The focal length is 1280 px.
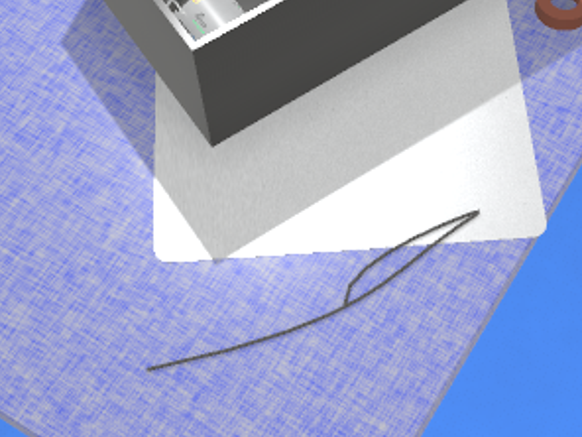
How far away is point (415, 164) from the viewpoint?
129.2 cm

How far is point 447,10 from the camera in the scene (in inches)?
54.25

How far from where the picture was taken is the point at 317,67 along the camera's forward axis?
1314mm

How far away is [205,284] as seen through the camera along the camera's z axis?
4.074 feet

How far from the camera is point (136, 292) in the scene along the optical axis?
124.2 cm

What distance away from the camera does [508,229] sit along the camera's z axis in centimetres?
125.2

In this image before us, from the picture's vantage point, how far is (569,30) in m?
1.360
